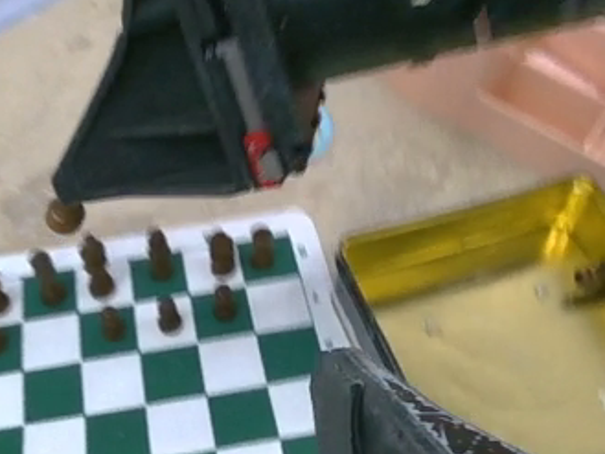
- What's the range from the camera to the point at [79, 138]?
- Looks like 270mm.
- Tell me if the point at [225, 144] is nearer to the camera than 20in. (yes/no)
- yes
